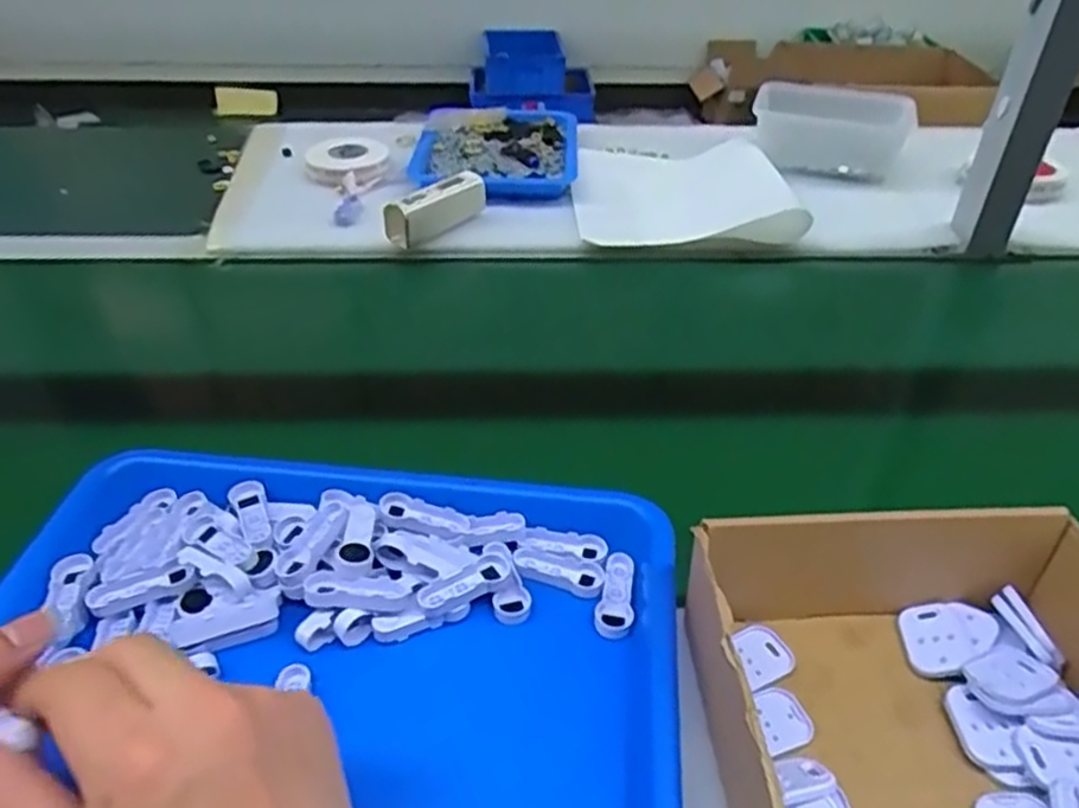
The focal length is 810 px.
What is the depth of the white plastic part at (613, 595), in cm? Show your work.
Endpoints: (614, 552), (614, 639)
True span ≈ 4.6 cm
Span in the image = 639 - 552 = 87 px
Distance = focal length · true span / span in the image = 810 · 4.6 / 87 = 42.8 cm
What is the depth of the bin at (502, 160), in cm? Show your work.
Endpoints: (412, 152), (577, 158)
True span ≈ 18.0 cm
Span in the image = √((577 - 412)² + (158 - 152)²) = 165 px
Distance = focal length · true span / span in the image = 810 · 18.0 / 165 = 88.4 cm
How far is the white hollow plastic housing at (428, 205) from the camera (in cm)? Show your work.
Endpoints: (384, 233), (485, 188)
True span ≈ 10.3 cm
Span in the image = √((485 - 384)² + (233 - 188)²) = 111 px
Distance = focal length · true span / span in the image = 810 · 10.3 / 111 = 75.2 cm
